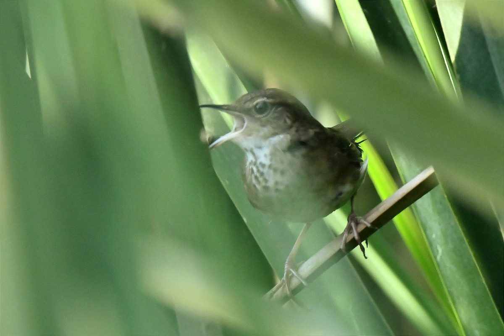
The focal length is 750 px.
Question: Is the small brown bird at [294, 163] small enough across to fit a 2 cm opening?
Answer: No

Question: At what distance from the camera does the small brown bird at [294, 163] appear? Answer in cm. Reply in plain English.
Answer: The small brown bird at [294, 163] sits about 24.0 cm away.

